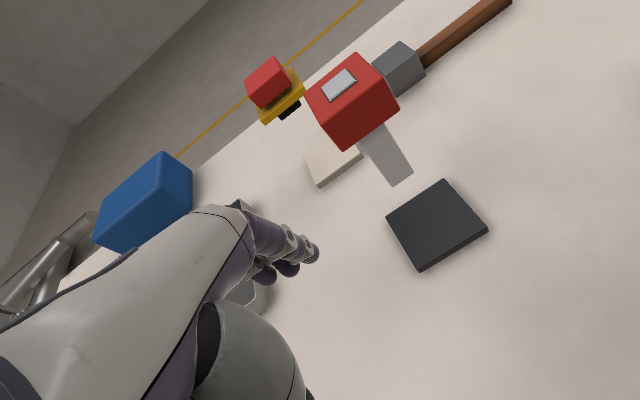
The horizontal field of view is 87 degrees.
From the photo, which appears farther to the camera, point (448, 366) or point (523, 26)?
point (523, 26)

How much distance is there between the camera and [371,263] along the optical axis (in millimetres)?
432

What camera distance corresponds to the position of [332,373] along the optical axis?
1.262ft

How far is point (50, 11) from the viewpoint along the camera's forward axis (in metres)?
5.836

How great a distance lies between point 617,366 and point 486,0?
1.728 ft

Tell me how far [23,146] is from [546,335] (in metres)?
7.835

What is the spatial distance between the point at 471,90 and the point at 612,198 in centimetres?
23.9

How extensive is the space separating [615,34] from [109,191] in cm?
435.8

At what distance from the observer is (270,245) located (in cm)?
16.3

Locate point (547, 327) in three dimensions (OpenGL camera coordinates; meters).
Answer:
(0.202, -0.113, -0.299)

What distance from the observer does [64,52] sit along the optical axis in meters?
6.275

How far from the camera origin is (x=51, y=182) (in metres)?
5.690

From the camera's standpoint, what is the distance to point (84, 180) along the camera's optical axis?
4.613 meters

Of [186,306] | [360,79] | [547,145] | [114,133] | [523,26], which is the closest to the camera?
[186,306]

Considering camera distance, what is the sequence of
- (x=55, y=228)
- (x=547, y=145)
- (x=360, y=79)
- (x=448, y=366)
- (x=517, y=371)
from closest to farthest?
(x=360, y=79) → (x=517, y=371) → (x=448, y=366) → (x=547, y=145) → (x=55, y=228)

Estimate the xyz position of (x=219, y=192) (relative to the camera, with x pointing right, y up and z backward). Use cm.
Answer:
(-22.0, 1.6, -73.6)

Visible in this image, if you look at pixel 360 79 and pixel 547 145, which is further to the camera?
pixel 547 145

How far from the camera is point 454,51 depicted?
1.819ft

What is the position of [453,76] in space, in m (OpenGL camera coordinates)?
(0.209, 0.193, -0.526)

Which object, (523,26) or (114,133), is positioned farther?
(114,133)

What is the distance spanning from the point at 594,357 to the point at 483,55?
0.425 meters

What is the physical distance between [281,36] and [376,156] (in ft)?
11.442

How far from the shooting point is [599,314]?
0.931ft
